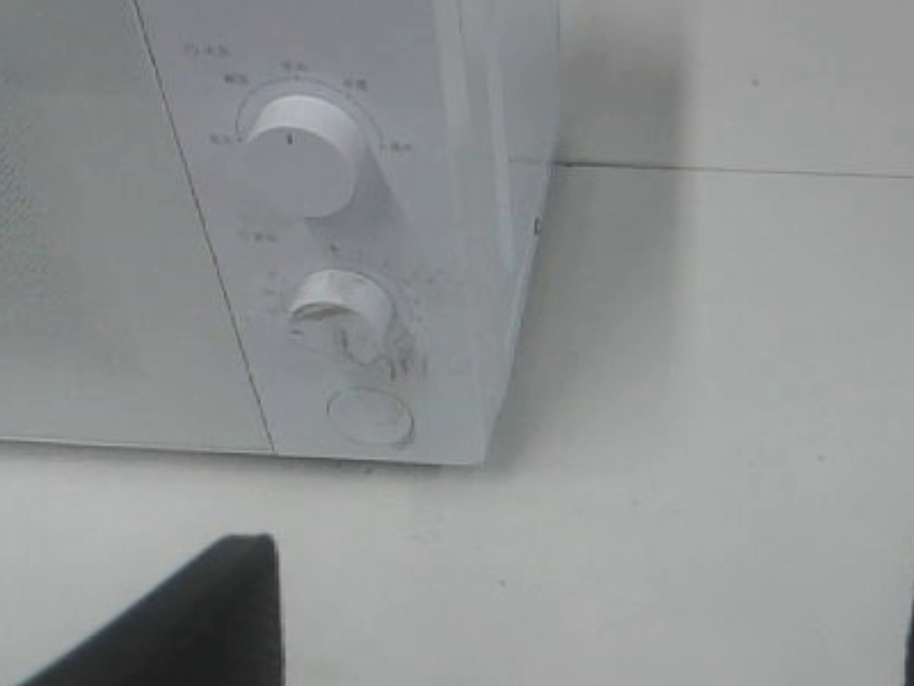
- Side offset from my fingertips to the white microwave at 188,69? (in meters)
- Left 0.123m.
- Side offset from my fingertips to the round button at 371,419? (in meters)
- Left 0.086m.
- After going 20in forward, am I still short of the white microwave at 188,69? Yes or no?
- No.
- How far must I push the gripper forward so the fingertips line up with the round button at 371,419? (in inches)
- 12.9in.
